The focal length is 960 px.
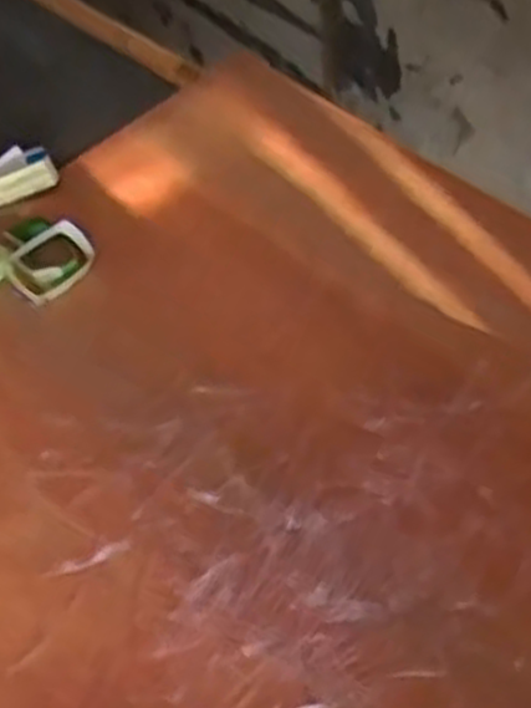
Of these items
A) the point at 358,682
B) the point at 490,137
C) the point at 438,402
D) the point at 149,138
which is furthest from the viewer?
the point at 490,137

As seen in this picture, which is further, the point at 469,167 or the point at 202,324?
the point at 469,167

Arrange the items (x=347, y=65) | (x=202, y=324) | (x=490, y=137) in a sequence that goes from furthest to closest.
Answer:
(x=347, y=65)
(x=490, y=137)
(x=202, y=324)

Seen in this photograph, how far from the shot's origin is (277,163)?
915 mm

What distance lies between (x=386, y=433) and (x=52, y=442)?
0.24 m

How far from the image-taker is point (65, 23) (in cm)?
112.6

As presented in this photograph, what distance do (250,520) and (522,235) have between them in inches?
14.16

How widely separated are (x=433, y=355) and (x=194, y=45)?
1.56m

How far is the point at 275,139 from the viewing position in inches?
36.64

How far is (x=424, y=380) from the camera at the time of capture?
72.5 cm

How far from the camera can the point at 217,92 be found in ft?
3.26

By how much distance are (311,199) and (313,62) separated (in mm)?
1013

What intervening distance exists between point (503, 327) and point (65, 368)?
345 millimetres

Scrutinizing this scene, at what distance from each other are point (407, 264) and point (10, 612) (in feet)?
1.38

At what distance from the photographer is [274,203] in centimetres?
87.6

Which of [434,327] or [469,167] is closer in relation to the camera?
[434,327]

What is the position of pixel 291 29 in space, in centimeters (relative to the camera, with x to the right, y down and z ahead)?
(4.9, -56.3, 177.6)

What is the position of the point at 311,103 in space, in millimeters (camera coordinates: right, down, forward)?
(45, -235, 951)

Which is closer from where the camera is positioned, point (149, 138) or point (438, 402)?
point (438, 402)

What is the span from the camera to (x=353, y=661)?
23.00 inches

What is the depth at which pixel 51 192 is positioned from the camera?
2.989ft

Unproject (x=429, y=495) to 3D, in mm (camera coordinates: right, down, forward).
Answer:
(114, 98, 658)

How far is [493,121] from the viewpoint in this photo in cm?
149.8
